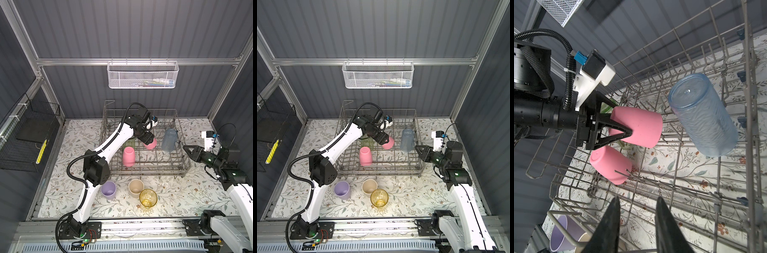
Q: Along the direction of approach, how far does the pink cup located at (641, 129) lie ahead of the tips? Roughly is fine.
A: Roughly 194 mm
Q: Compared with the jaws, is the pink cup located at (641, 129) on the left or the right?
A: Right
